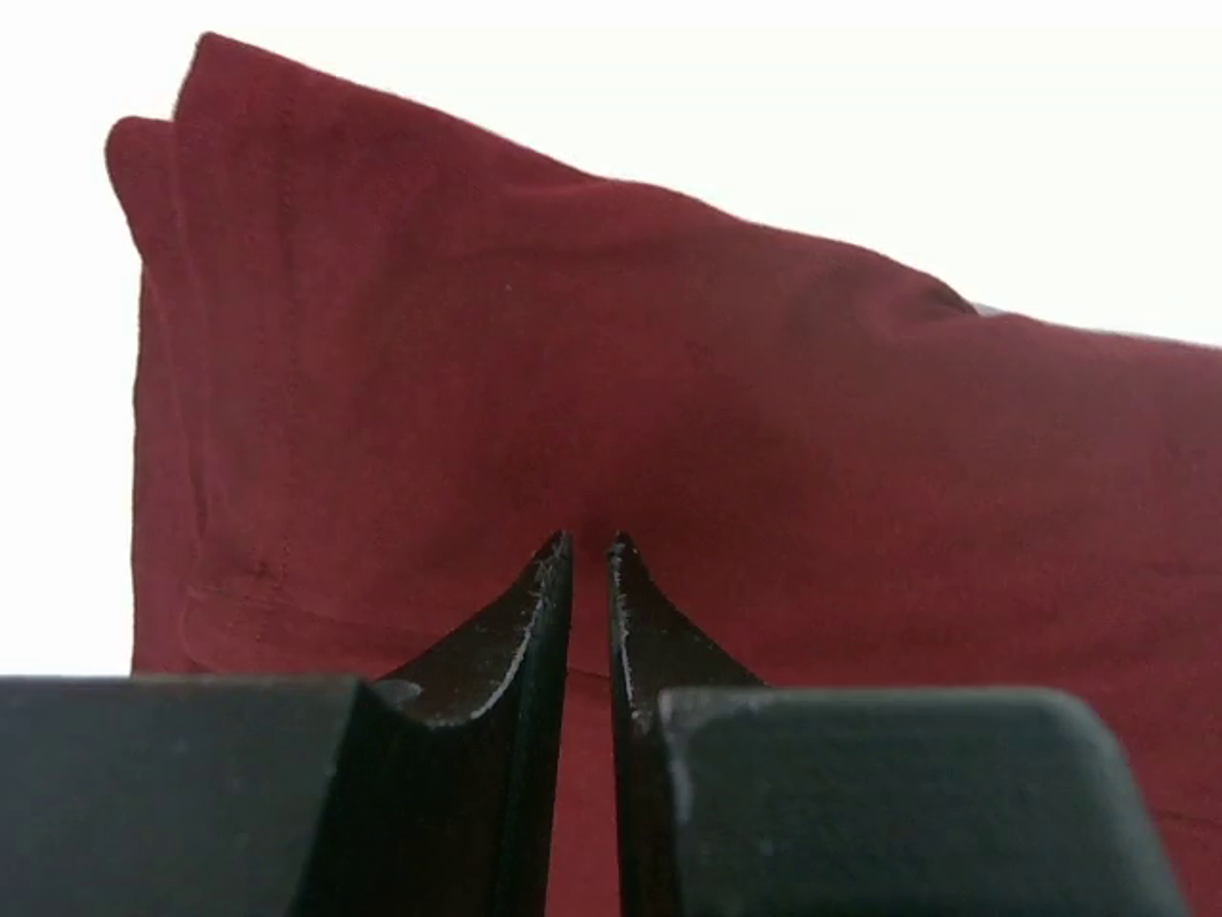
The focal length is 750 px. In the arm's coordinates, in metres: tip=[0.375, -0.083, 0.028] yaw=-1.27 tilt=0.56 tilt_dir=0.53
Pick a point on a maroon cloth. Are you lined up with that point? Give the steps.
Maroon cloth: pixel (669, 383)
Going straight down, the gripper lands at: (597, 551)
Error right in the image ≈ 0.016 m
Error up in the image ≈ 0.038 m
Image right, in the arm's axes = (cos(yaw), sin(yaw)) = (cos(-1.27), sin(-1.27)) = (0.296, -0.955)
Image up, in the arm's axes = (-sin(yaw), cos(yaw)) = (0.955, 0.296)
Move = error right * image right + error up * image up = 0.016 * (0.296, -0.955) + 0.038 * (0.955, 0.296) = (0.041, -0.004) m
Goal = tip + move = (0.375, -0.083) + (0.041, -0.004) = (0.416, -0.087) m
Distance to move = sqrt(0.041^2 + (-0.004)^2) = 0.041 m
Lined up (within 0.02 m)? 0.041 >= 0.02, so no
